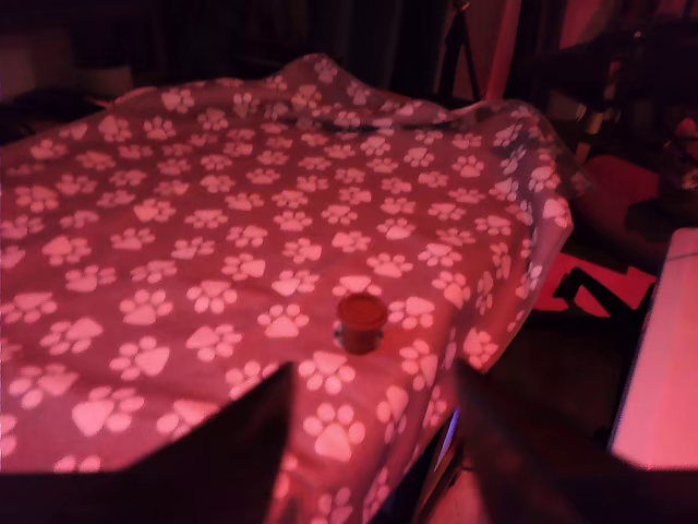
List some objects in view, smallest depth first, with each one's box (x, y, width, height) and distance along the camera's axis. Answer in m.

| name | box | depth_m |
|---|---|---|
| white panel | [612, 229, 86, 239] | 0.274 |
| small red jar | [337, 293, 50, 62] | 0.285 |
| paw print blanket | [0, 56, 586, 467] | 0.370 |
| black tripod | [437, 0, 44, 106] | 1.260 |

